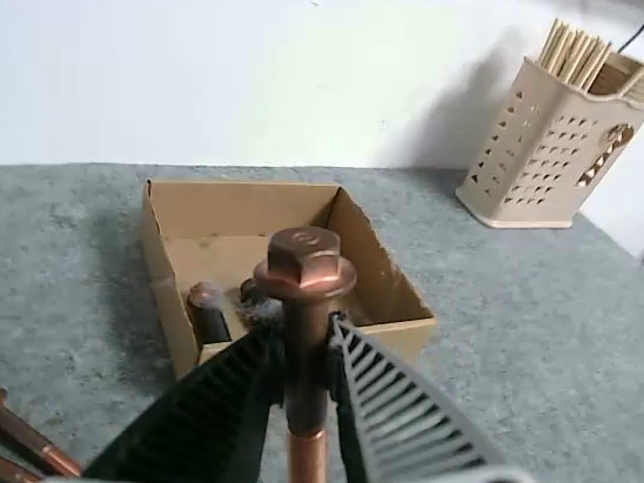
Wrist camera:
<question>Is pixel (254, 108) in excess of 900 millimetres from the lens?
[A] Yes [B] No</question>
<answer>[B] No</answer>
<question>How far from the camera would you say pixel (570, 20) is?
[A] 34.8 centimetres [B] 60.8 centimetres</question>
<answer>[B] 60.8 centimetres</answer>
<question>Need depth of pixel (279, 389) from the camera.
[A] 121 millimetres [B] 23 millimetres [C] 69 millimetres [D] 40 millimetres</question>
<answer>[A] 121 millimetres</answer>
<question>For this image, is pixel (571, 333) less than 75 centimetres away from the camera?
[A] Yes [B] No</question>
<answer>[A] Yes</answer>
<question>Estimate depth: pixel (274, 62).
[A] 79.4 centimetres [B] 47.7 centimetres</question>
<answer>[B] 47.7 centimetres</answer>
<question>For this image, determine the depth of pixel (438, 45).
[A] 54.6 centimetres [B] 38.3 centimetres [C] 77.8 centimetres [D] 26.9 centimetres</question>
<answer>[A] 54.6 centimetres</answer>
